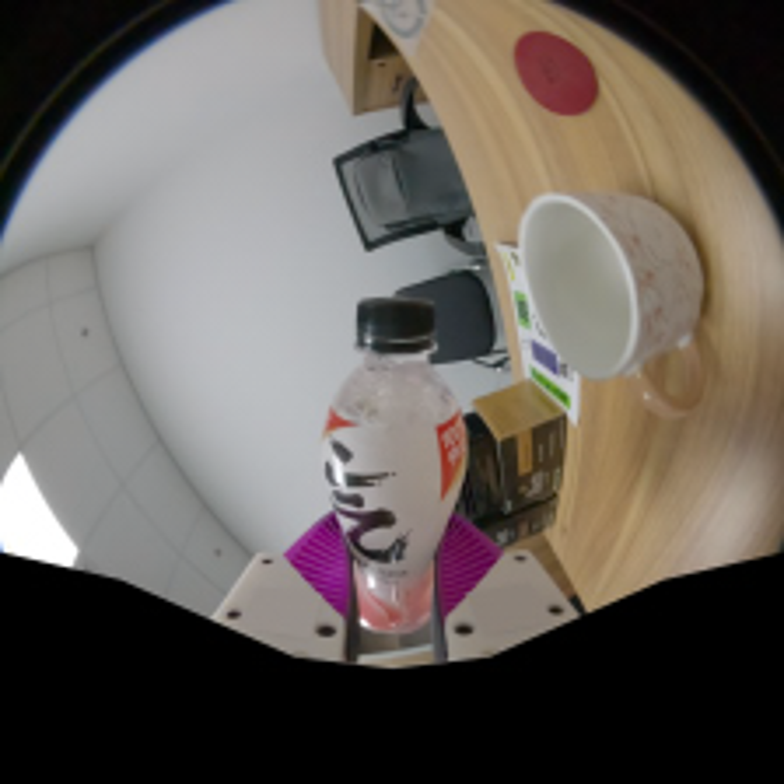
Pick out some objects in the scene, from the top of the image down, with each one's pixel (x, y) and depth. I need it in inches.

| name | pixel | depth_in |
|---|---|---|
| black office chair | [407, 183] | 31.5 |
| black office chair | [463, 313] | 47.8 |
| white printed paper | [544, 369] | 13.9 |
| black cardboard box | [526, 425] | 13.0 |
| black cardboard box | [505, 530] | 16.6 |

